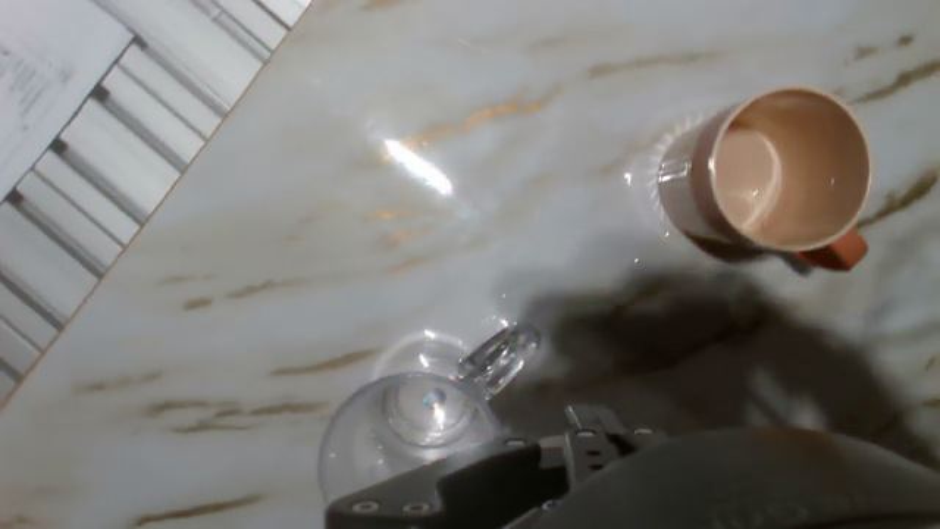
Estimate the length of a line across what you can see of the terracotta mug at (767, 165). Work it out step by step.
Real span ≈ 11.3 cm
Opposite edges: (673, 143), (867, 190)
Apparent span = sqrt((867 - 673)^2 + (190 - 143)^2) = 200 px
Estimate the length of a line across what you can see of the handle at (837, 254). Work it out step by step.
Real span ≈ 3.2 cm
Opposite edges: (814, 265), (865, 243)
Apparent span = sqrt((865 - 814)^2 + (265 - 243)^2) = 56 px
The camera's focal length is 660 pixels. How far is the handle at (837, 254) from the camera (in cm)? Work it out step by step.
Depth = focal length * real span / apparent span = 660 * 3.2 / 56 = 37.7 cm
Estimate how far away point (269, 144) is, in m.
0.435
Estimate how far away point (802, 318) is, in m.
0.448
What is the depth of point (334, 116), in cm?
43.4
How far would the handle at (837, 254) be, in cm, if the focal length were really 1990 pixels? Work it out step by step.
Depth = focal length * real span / apparent span = 1990 * 3.2 / 56 = 113.7 cm
